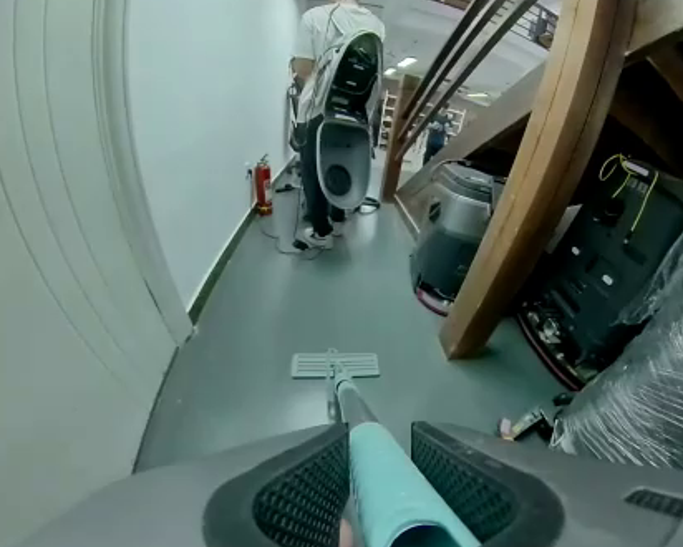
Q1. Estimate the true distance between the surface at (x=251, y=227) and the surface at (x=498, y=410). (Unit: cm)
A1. 232.3 cm

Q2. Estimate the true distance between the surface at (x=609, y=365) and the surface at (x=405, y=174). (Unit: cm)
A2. 326.8 cm

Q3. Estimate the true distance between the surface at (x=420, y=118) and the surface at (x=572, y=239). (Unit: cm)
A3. 174.9 cm

